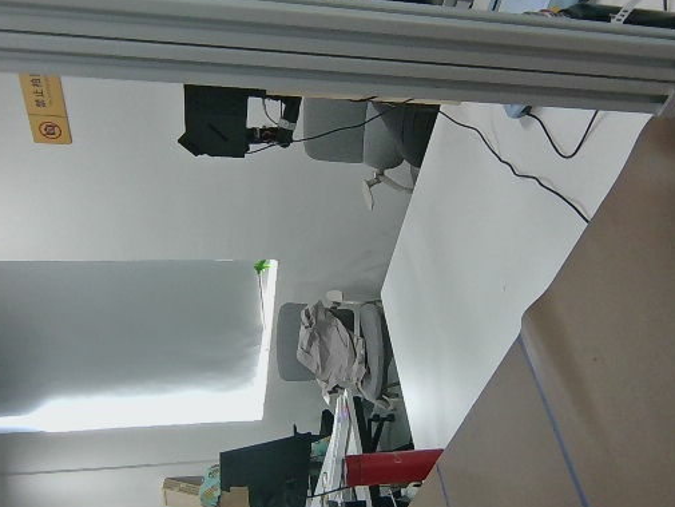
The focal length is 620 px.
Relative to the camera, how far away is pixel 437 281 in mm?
1391

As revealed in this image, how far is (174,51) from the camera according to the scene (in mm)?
419

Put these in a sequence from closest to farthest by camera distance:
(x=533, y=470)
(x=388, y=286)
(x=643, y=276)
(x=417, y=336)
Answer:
(x=643, y=276)
(x=533, y=470)
(x=417, y=336)
(x=388, y=286)

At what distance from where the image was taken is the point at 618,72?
1.577ft

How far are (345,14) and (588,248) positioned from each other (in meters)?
0.388

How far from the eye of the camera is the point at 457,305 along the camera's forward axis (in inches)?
50.30

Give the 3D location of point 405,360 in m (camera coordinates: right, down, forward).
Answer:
(0.178, 0.280, 1.603)

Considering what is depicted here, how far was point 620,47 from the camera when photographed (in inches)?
18.32

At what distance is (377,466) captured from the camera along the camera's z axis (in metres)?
1.281

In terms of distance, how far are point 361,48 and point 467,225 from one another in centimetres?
83.1

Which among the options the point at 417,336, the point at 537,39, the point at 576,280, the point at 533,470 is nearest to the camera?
the point at 537,39

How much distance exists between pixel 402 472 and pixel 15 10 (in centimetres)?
113.9

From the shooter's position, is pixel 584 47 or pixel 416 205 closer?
pixel 584 47

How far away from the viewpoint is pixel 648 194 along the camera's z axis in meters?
0.567

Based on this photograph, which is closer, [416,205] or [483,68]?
[483,68]

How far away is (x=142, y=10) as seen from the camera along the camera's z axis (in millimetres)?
398

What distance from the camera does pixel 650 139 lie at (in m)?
0.563

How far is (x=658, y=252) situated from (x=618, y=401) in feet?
0.524

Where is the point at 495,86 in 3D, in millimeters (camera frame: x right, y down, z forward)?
(122, -129, 478)

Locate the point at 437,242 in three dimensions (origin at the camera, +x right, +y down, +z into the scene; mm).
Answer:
(227, -24, 1392)

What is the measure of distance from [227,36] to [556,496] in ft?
2.046

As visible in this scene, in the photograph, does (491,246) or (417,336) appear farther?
(417,336)

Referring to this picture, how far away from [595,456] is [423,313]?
2.752ft
